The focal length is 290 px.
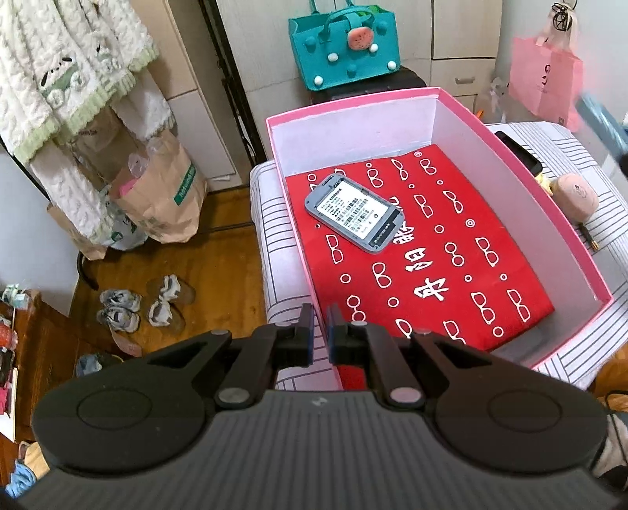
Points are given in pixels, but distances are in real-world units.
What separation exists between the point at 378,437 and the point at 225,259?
1.133m

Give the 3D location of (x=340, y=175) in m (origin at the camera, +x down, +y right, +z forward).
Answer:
(-0.074, 0.023, 0.316)

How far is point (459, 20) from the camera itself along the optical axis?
75.5cm

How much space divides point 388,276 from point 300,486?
0.780 ft

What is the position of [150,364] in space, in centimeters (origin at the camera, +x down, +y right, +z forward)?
(3.4, -4.7, 6.7)

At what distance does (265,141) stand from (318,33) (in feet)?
1.693

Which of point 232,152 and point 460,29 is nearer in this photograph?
point 460,29

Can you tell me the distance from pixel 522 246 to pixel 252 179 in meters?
0.353

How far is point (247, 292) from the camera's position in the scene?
1.020m

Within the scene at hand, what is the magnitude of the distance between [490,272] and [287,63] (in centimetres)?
87.9

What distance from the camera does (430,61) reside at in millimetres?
901

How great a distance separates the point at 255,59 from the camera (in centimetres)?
78.2

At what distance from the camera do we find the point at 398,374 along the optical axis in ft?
0.221

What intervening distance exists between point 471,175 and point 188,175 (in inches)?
37.52

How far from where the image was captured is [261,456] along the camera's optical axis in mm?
42

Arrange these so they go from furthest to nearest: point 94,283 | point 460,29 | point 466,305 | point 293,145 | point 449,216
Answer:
1. point 94,283
2. point 460,29
3. point 293,145
4. point 449,216
5. point 466,305

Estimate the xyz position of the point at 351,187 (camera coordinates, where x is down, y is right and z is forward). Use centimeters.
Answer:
(-6.0, 3.5, 31.2)

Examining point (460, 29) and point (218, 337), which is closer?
point (218, 337)

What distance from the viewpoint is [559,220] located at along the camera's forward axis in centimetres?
17.3

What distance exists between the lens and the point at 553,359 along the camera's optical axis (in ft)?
0.667

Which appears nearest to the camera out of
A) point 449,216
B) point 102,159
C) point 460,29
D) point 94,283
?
point 449,216

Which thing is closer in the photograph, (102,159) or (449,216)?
(449,216)

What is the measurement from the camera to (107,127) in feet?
2.796
